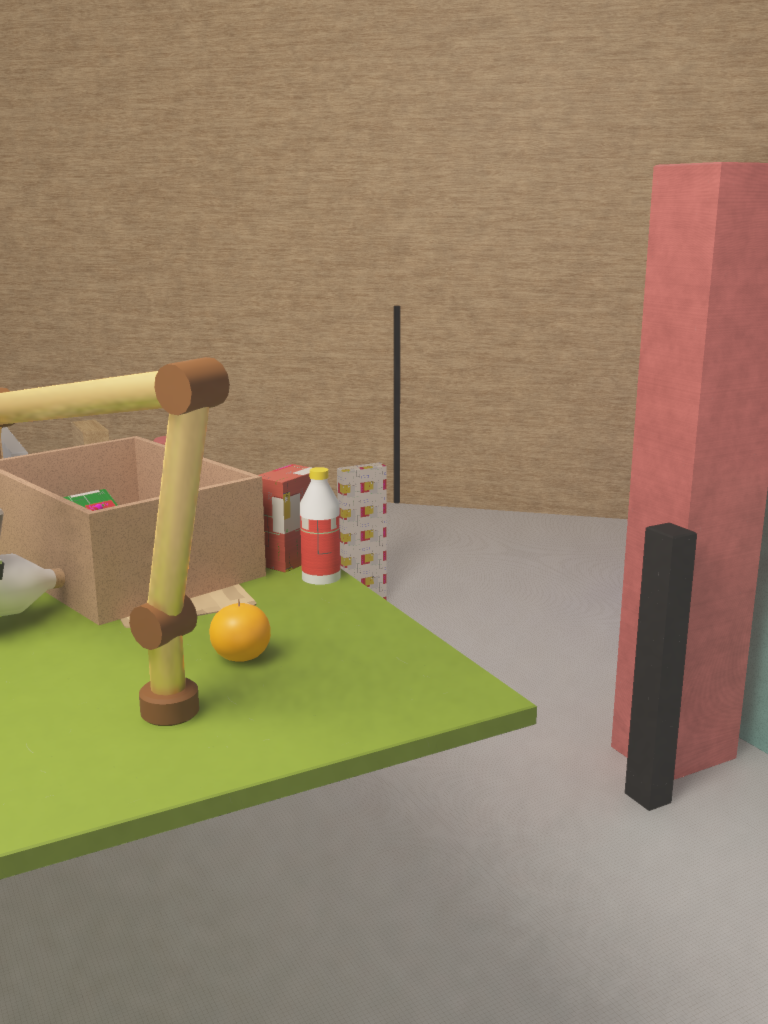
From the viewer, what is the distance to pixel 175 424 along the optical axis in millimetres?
1062

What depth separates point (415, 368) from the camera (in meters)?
4.83

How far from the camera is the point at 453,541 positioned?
14.697 feet

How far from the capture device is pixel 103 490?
179.4cm

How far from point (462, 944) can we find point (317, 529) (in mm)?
999

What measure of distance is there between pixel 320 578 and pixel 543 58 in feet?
11.36

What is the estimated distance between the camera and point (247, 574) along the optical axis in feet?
5.36

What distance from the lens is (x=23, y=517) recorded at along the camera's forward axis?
1599mm

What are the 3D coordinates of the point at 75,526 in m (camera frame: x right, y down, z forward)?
(-0.448, 0.021, 1.460)

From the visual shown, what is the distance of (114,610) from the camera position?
1.48 m

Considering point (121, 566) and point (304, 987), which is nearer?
point (121, 566)

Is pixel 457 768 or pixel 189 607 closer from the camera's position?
pixel 189 607

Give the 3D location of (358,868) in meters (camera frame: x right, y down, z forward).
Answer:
(-0.058, 0.810, 2.282)

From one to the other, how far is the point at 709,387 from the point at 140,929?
1.72 metres

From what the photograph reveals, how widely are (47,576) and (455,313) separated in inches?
137.00

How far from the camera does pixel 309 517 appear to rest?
160.1 cm

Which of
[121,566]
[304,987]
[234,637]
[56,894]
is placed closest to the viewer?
[234,637]
